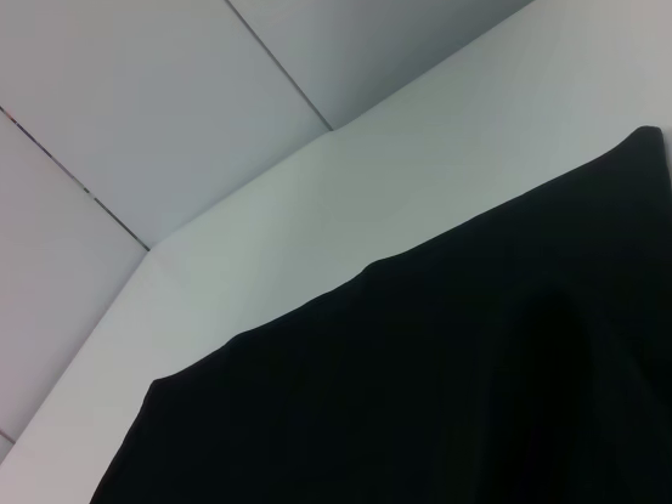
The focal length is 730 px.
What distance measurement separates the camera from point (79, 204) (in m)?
1.16

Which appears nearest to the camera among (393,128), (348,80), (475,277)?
(475,277)

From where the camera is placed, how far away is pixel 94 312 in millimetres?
1123

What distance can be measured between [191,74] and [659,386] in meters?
0.82

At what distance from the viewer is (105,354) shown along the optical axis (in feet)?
3.17

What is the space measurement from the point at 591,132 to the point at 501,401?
0.25m

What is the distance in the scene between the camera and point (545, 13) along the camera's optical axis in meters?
0.80

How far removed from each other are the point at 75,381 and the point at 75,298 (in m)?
0.17

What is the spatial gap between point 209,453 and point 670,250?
361 mm

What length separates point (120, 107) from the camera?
1.07 m

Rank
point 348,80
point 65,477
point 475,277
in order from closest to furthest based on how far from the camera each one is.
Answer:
point 475,277
point 65,477
point 348,80

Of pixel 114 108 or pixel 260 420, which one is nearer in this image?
pixel 260 420

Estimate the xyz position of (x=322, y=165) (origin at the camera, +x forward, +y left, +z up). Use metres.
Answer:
(0.930, 0.017, 0.109)

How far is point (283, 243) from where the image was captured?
2.674ft

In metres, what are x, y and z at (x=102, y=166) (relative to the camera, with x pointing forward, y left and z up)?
(1.144, 0.357, 0.131)

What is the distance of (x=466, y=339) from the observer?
0.45 meters

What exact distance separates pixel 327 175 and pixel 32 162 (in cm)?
49.8

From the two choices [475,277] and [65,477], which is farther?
[65,477]

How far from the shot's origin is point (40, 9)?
3.231ft

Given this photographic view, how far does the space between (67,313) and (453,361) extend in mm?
793

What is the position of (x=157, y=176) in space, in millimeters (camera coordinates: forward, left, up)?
(1139, 273, 116)

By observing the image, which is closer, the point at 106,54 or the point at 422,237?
the point at 422,237

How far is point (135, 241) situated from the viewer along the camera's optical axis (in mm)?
1224
